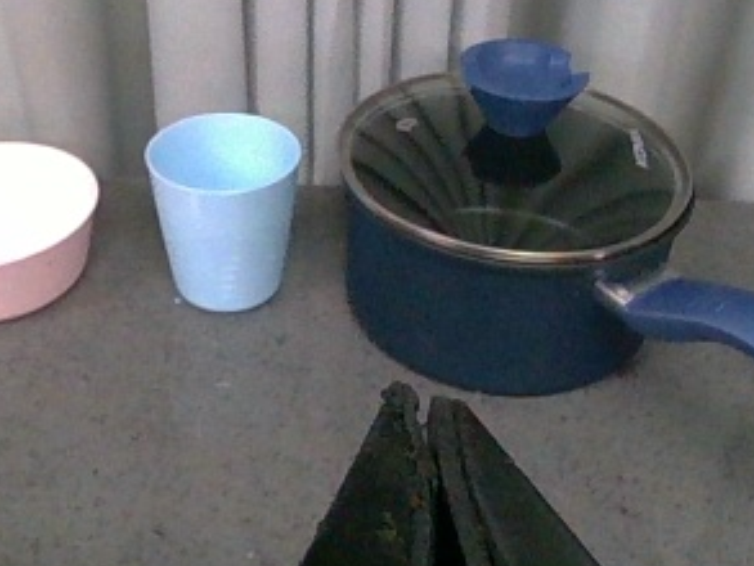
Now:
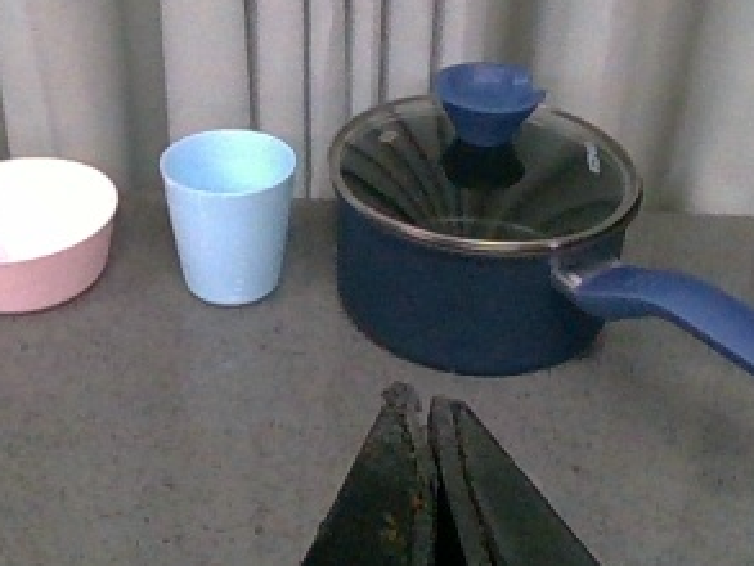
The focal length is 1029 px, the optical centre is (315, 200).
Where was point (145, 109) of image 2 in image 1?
[129, 85]
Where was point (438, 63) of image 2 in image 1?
[459, 37]
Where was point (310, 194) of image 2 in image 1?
[313, 180]
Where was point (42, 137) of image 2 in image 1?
[14, 117]
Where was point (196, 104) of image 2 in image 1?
[186, 81]
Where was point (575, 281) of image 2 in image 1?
[623, 297]
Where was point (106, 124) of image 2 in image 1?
[86, 102]
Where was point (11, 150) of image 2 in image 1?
out of view
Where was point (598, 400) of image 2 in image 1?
[643, 425]
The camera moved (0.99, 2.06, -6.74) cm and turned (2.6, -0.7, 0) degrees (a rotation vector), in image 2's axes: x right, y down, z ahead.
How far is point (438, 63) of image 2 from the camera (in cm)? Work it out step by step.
Same point in image 1: (459, 37)
Lens distortion: small
With the camera's turn undone = (459, 37) rotated by (-2.6, 0.7, 0) degrees = (471, 84)
Disparity in x = 471 - 438 = 33 px
Pixels from centre = 471 - 315 = 156 px
Depth = (focal length · move right - pixels from centre · move ahead) / disparity = (1029 · 0.99 - 156 · (-6.74)) / 33 = (1018.71 - (-1051.44)) / 33 = 2070.15 / 33 = 62.7 cm
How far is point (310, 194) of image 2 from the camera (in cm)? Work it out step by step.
Same point in image 1: (313, 180)
Lens distortion: small
With the camera's turn undone = (313, 180) rotated by (-2.6, 0.7, 0) degrees = (326, 227)
Disparity in y = 227 - 194 = 33 px
Pixels from centre = 227 - 200 = 27 px
Depth = (focal length · move down - pixels from centre · move ahead) / disparity = (1029 · 2.06 - 27 · (-6.74)) / 33 = (2119.74 - (-181.98)) / 33 = 2301.72 / 33 = 69.7 cm
